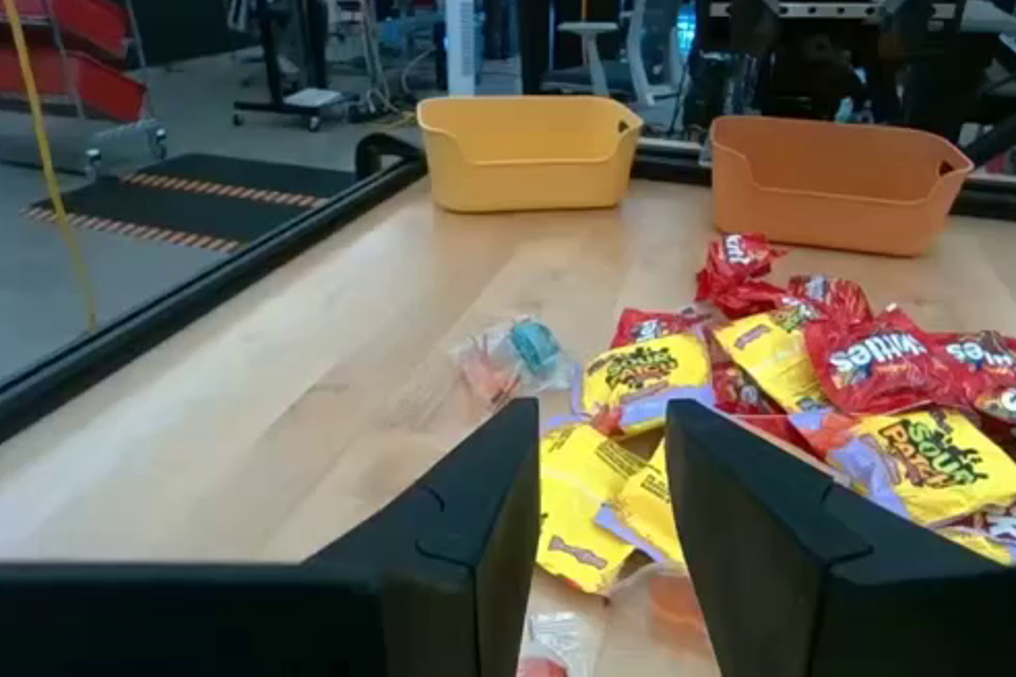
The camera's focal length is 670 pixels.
Operator: In this picture, how far from the camera is the yellow bin @ (494, 170) (cm)?
Robot: 58.7
Operator: What's the range from the camera to the red sweet @ (884, 368) (cm)?
Robot: 31.3
Operator: Longest side of the yellow bin @ (494, 170) — how long (cm)?
Robot: 18.7
Operator: Find the distance between the candy @ (585, 463) and the camera. I need it in cm.
Robot: 29.9
